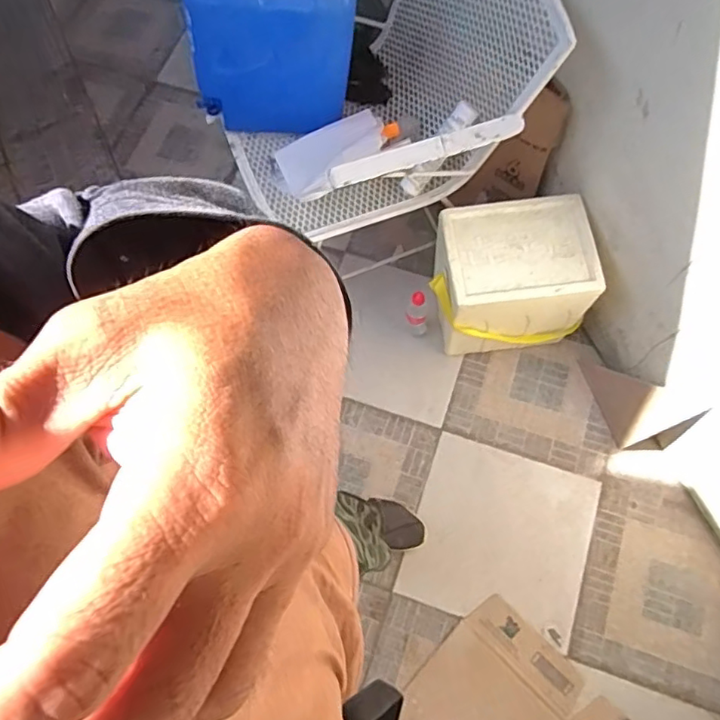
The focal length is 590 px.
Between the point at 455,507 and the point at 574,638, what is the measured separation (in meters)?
0.395

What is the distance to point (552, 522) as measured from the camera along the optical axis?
1455 mm

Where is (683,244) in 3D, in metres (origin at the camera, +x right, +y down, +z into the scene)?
(0.633, -0.225, 1.158)

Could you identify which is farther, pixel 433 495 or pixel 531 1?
pixel 433 495

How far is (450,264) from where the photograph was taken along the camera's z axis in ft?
4.358

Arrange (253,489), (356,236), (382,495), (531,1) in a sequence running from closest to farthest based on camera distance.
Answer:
(253,489)
(531,1)
(382,495)
(356,236)

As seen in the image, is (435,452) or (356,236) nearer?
(435,452)

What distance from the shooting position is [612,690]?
4.337 ft

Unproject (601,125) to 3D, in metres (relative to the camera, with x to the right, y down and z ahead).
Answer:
(0.507, -0.492, 1.242)

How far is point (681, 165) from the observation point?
1.086 meters

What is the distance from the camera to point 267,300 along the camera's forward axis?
6.06 inches

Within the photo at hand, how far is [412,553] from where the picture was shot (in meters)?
1.449

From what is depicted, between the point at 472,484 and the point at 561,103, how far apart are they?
3.014 feet

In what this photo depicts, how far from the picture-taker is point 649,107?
1088mm

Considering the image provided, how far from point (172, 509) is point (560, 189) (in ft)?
4.960

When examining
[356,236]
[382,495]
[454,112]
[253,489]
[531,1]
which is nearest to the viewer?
[253,489]

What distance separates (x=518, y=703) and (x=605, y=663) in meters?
0.219

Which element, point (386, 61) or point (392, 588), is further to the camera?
point (386, 61)

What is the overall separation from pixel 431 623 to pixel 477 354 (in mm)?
698

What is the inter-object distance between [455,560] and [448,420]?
0.351 metres

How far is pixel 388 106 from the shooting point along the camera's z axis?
1.515 metres

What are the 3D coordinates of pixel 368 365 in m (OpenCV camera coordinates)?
(0.024, 0.016, 1.649)

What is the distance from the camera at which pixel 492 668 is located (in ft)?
4.441
